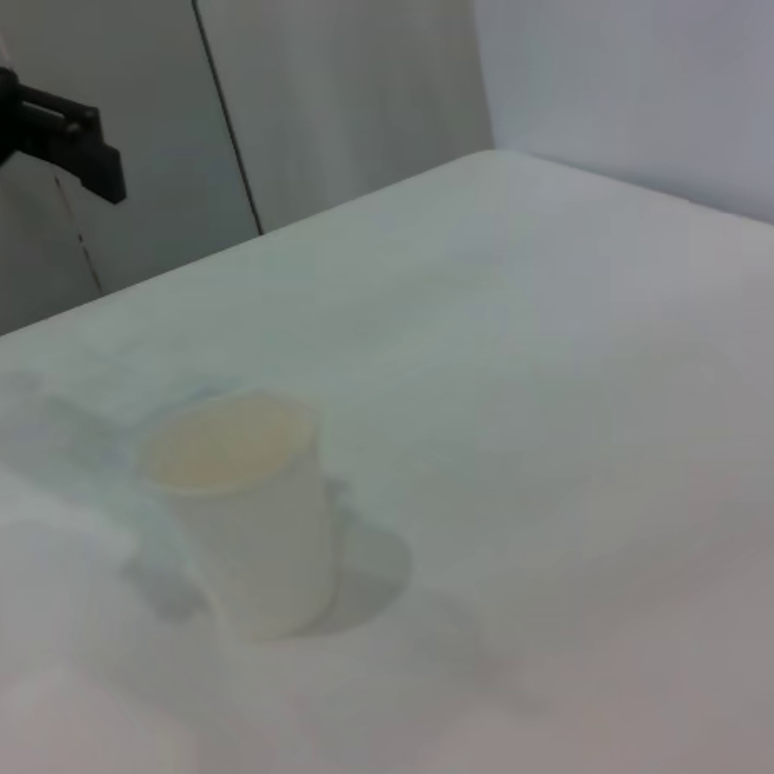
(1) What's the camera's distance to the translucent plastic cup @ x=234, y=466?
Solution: 42.3 centimeters
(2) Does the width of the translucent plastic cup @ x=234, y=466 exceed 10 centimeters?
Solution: no
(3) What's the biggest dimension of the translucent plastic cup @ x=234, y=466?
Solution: 9.8 centimeters
